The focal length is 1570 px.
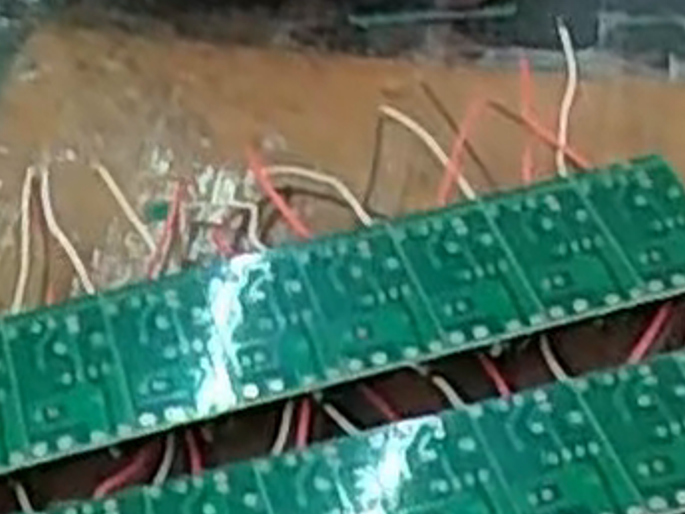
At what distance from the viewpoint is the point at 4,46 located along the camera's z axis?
15.67 inches

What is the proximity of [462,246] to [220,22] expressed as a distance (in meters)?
0.11

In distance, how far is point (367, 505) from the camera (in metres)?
0.28

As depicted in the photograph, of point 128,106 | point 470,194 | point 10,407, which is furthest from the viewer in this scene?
point 128,106

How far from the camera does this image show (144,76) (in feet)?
1.26

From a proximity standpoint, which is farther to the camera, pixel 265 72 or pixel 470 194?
pixel 265 72

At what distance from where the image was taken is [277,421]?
302 millimetres

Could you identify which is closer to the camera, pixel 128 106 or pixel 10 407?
pixel 10 407

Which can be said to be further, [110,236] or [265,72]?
[265,72]

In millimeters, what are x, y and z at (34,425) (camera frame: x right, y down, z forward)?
(-58, 32, 294)

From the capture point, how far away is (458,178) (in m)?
0.34

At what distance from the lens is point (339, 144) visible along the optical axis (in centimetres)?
36.5

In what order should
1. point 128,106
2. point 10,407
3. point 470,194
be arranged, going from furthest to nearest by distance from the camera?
1. point 128,106
2. point 470,194
3. point 10,407

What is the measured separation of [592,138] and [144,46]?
113 millimetres

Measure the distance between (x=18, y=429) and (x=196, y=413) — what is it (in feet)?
0.11

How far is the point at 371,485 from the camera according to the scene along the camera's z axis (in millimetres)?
284

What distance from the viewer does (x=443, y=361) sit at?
30.7 cm

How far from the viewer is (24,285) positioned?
0.33 metres

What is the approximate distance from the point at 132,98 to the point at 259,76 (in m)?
0.03

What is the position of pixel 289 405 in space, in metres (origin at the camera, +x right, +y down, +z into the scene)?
(-0.010, 0.028, 0.302)

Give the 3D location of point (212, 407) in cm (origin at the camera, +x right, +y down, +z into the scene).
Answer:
(-2.4, 2.8, 29.6)

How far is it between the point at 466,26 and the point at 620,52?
3.8 cm

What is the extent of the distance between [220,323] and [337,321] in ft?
0.08
